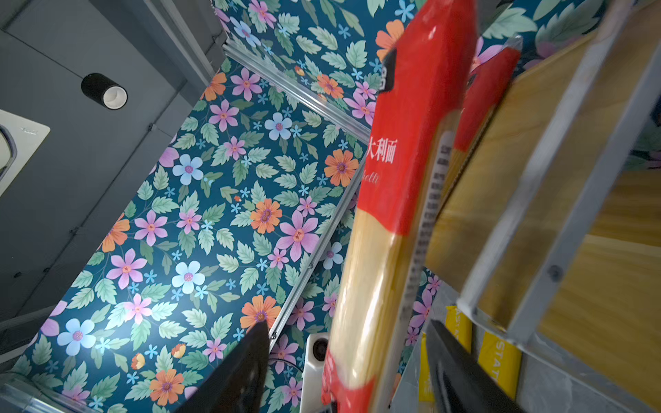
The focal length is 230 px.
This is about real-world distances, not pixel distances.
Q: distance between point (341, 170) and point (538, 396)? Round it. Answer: 65cm
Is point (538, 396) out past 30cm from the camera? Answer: Yes
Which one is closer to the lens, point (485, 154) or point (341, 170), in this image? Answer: Point (485, 154)
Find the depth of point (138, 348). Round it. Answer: 65cm
